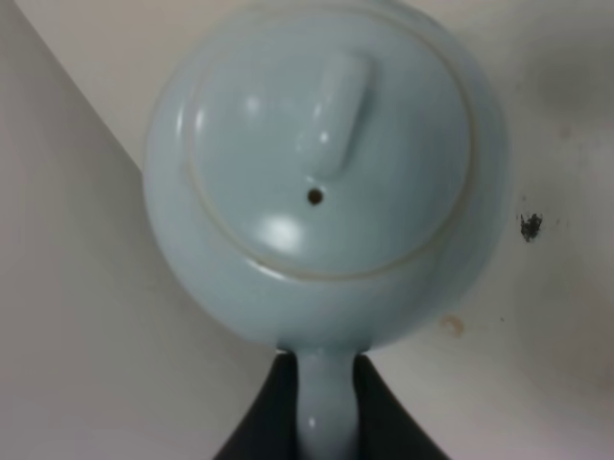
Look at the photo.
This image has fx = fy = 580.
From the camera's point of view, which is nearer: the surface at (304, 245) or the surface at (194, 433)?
the surface at (304, 245)
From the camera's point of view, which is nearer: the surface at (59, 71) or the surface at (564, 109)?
the surface at (564, 109)
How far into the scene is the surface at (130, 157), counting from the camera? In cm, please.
around 38.2 centimeters
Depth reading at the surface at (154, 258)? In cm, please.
around 37.4 centimeters
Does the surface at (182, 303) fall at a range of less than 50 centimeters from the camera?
yes
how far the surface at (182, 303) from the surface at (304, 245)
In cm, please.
around 29.0 centimeters
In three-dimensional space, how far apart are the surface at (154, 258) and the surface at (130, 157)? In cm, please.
around 6.8 centimeters
